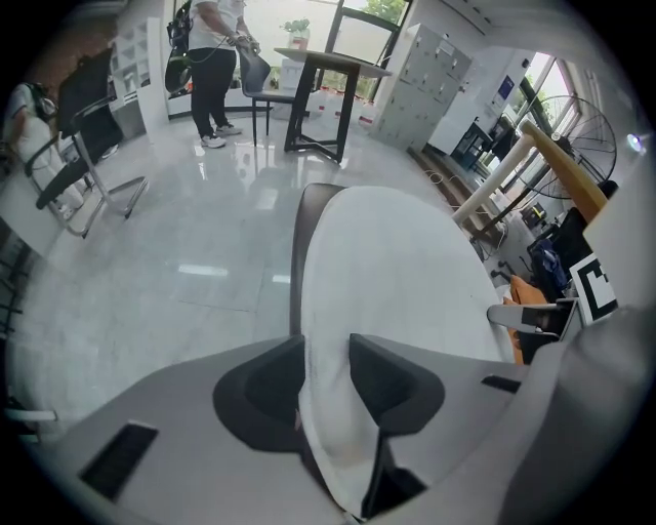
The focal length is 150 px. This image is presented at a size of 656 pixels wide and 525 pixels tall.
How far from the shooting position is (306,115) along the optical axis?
225.3cm

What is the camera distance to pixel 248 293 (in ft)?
1.994

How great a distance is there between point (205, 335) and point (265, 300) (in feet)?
0.926

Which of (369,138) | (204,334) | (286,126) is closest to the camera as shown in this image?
(204,334)

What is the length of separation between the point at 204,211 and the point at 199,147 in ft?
3.820

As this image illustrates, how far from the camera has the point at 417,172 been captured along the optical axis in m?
1.967

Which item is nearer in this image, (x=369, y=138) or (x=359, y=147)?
(x=359, y=147)

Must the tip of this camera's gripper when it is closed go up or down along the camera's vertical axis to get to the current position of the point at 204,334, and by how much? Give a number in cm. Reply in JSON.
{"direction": "down", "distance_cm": 24.2}

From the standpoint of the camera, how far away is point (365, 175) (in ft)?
4.586

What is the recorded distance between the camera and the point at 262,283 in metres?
0.647

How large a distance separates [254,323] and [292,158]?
4.514 feet

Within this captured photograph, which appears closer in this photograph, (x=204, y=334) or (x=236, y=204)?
(x=204, y=334)

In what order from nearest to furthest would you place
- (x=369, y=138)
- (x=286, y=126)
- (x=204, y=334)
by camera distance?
(x=204, y=334) → (x=286, y=126) → (x=369, y=138)

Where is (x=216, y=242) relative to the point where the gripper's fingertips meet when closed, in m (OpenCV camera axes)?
(-0.563, -0.134, 0.575)

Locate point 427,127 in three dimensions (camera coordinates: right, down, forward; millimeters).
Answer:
(1881, -2453, 2083)

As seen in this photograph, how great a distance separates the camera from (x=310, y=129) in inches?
74.19

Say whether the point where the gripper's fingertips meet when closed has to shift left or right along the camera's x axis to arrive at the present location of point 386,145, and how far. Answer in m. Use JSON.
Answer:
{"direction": "right", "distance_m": 1.083}

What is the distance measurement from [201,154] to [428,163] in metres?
3.170

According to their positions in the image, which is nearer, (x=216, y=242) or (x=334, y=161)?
(x=216, y=242)

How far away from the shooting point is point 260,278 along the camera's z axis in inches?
25.84

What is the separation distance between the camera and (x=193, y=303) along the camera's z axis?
1.699 feet

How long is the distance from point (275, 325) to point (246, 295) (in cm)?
17.4

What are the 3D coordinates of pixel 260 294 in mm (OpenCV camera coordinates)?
(-280, 153, 619)

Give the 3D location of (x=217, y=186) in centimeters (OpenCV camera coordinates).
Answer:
(-75.7, -50.2, 89.0)

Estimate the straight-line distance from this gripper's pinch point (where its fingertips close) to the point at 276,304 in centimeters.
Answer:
57.0

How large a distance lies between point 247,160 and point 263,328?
1.323 m

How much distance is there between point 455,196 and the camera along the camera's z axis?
1649 millimetres
